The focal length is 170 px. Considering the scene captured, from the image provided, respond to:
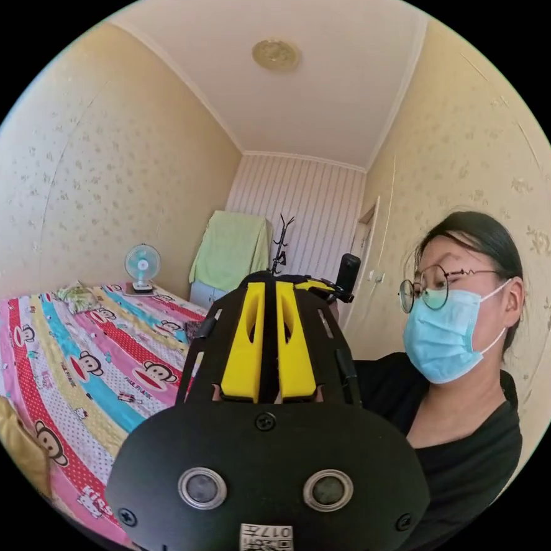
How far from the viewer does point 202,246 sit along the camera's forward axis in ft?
7.474

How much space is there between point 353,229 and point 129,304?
262.7cm

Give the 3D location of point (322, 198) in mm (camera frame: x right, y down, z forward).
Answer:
(649, -1067, 2266)

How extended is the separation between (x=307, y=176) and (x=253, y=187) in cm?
80.0

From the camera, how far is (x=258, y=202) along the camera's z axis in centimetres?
241.8

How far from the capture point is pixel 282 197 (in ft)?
7.730

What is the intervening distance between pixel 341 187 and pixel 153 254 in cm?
242.4

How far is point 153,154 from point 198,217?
1018mm

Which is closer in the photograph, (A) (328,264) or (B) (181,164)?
(B) (181,164)

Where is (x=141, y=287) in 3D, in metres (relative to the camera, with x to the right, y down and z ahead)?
(-1.251, 0.097, 1.357)

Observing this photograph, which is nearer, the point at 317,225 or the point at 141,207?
the point at 141,207

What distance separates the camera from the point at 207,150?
1.826 meters

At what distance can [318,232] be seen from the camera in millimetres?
2311

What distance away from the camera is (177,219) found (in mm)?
1845

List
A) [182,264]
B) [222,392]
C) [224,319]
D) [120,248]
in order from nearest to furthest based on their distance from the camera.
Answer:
1. [222,392]
2. [224,319]
3. [120,248]
4. [182,264]

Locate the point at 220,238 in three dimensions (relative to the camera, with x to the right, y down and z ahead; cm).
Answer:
(-72.9, -49.5, 227.2)

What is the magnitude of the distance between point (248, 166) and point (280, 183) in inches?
24.54

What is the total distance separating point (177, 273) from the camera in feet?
6.777

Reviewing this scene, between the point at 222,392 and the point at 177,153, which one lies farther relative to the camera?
the point at 177,153

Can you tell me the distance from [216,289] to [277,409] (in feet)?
7.552

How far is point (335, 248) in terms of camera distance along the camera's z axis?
2.289 meters

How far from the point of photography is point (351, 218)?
7.286ft

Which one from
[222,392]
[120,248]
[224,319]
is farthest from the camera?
[120,248]
